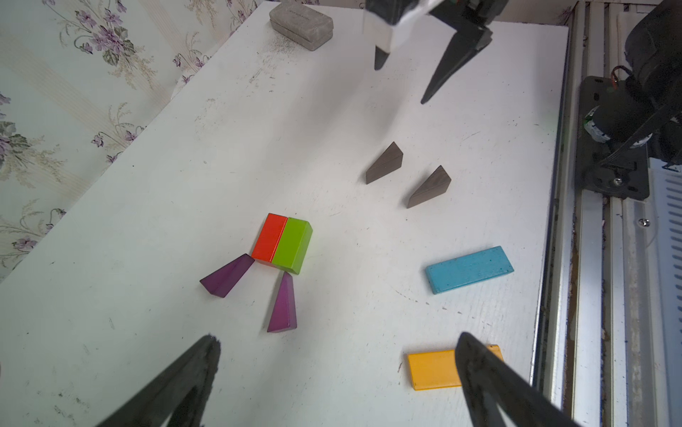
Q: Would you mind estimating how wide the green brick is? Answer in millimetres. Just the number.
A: 36
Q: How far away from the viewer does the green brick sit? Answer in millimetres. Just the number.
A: 294
